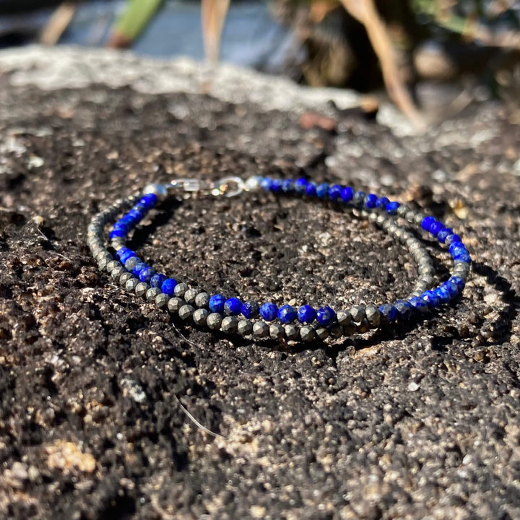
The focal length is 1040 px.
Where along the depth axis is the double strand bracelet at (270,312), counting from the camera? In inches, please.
Its depth is about 6.7 in.
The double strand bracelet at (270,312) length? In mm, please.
That's around 64 mm.
